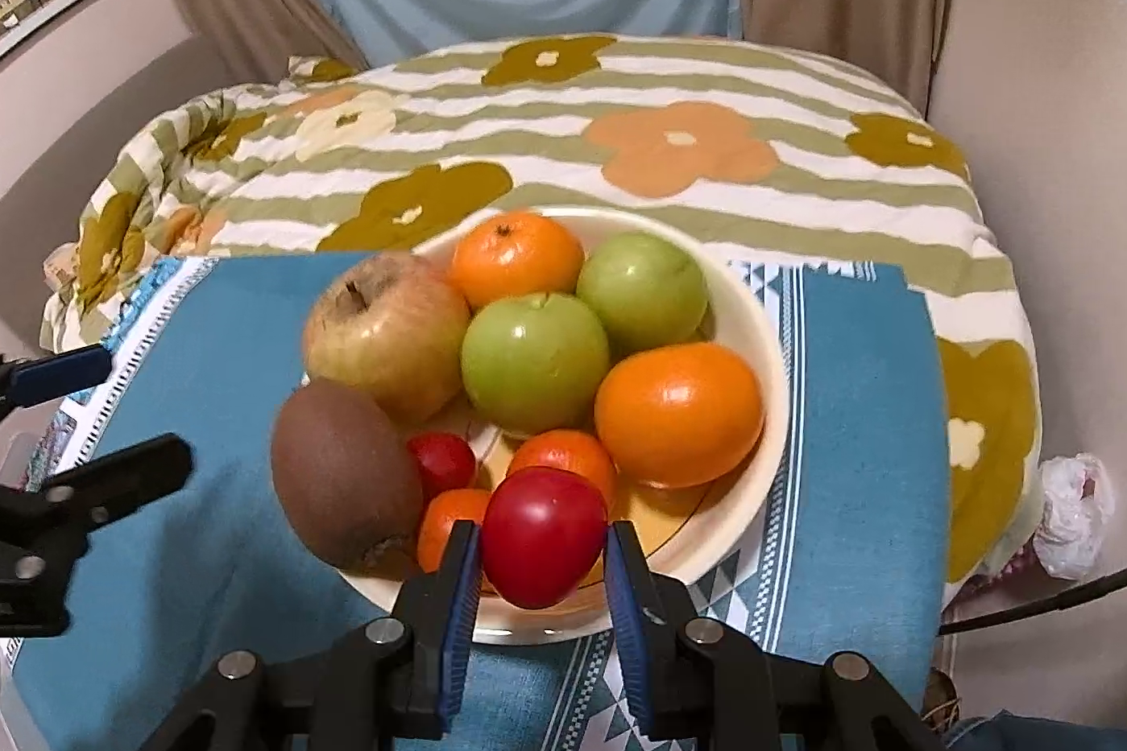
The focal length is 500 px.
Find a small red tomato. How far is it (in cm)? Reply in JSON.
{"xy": [544, 518], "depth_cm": 11.4}
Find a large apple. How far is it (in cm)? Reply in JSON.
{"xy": [387, 326], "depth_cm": 16.7}
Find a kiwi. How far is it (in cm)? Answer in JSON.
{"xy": [343, 472], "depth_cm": 14.3}
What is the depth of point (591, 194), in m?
0.591
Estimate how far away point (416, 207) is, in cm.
65.3
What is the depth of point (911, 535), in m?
0.146
